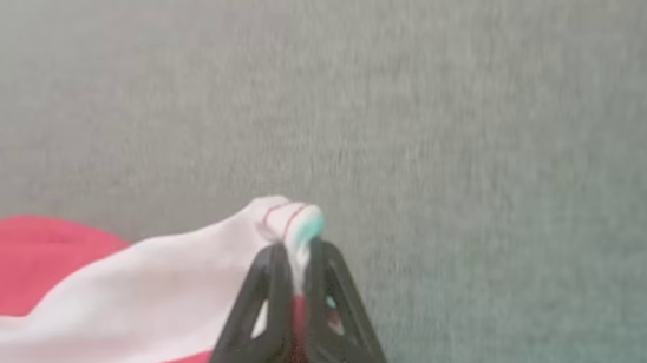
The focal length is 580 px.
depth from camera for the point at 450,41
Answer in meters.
0.192 meters

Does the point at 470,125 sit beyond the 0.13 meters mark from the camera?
yes

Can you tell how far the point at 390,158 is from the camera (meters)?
0.179 meters

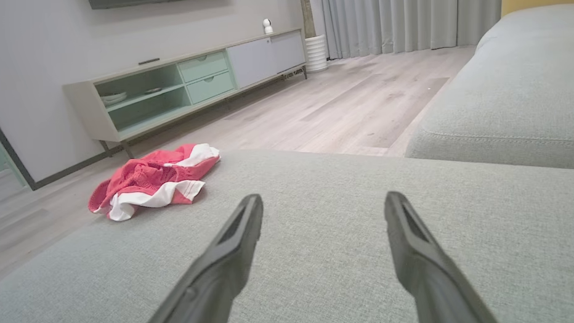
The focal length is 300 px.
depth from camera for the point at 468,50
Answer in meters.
2.944 meters

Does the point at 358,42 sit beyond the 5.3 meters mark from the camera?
no

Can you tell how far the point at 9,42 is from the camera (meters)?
1.790 meters

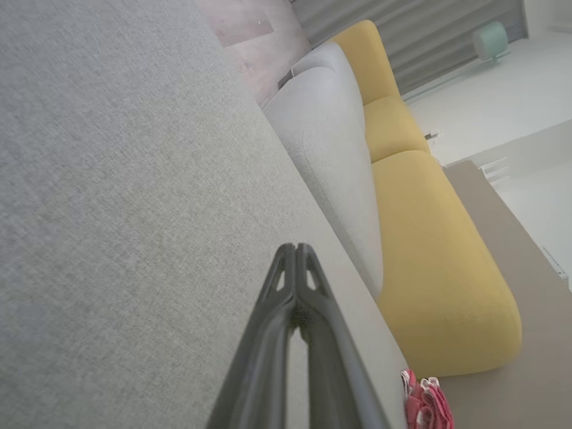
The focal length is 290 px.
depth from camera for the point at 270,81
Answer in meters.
1.684 meters

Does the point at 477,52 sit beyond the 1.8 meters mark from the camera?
yes

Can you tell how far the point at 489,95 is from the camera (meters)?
2.383 meters

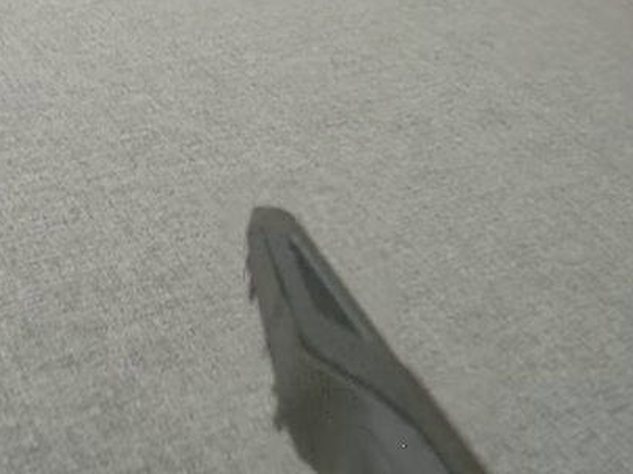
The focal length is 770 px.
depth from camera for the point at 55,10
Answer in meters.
0.242 meters

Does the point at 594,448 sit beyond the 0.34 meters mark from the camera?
no

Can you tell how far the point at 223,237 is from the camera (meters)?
0.179 meters

